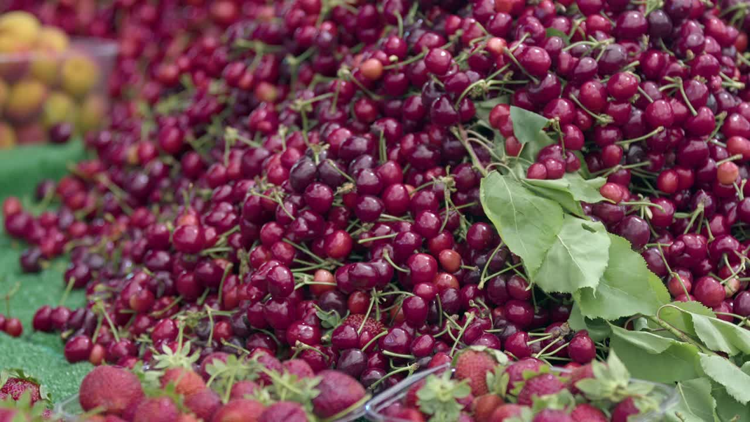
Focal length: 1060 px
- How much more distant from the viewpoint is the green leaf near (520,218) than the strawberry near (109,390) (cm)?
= 10.4
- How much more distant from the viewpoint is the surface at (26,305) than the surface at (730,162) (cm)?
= 16.9
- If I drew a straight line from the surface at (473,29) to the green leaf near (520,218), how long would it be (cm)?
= 16.9
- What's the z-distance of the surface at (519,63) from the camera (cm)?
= 78.8
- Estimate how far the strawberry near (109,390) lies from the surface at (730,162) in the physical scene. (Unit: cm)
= 47.8
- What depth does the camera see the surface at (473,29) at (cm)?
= 82.7
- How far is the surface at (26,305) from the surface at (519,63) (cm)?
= 50.1
